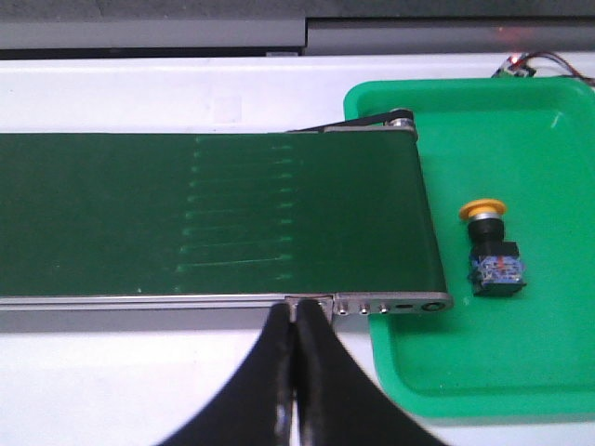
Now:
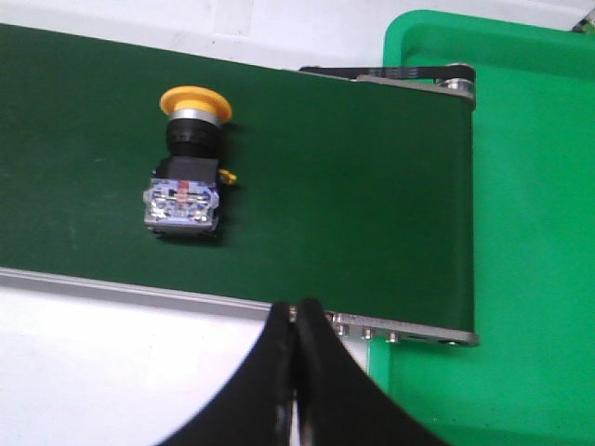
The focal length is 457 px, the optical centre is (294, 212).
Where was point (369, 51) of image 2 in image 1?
[334, 116]
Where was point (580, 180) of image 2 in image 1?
[522, 184]
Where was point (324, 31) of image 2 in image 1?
[298, 109]
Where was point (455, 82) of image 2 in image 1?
[398, 121]
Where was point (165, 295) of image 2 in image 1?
[204, 299]
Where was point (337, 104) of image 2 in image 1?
[312, 149]
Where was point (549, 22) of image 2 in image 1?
[472, 75]
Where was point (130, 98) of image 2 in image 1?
[161, 168]
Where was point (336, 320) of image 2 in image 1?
[335, 298]
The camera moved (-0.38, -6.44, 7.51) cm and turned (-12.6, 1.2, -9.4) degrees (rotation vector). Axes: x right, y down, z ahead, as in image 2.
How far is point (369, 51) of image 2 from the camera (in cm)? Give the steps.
Match in image 1: (334, 116)
Lens distortion: small
With the camera's turn undone = (334, 116) rotated by (12.6, -1.2, 9.4) degrees = (352, 13)
Shift in y = 13 − 51 = -38 px
Pixels from centre = 13 − 212 = -199 px
Depth = (focal length × move down − pixels from centre × move ahead) / shift = (457 × (-6.44) − (-199) × 7.51) / (-38) = (-2943.08 − (-1494.49)) / (-38) = -1448.59 / (-38) = 38.1 cm
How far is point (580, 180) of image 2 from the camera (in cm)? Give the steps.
Match in image 1: (522, 184)
Lens distortion: small
With the camera's turn undone = (522, 184) rotated by (12.6, -1.2, 9.4) degrees = (526, 120)
Shift in y = 120 − 180 = -60 px
Pixels from centre = 120 − 212 = -92 px
Depth = (focal length × move down − pixels from centre × move ahead) / shift = (457 × (-6.44) − (-92) × 7.51) / (-60) = (-2943.08 − (-690.92)) / (-60) = -2252.16 / (-60) = 37.5 cm
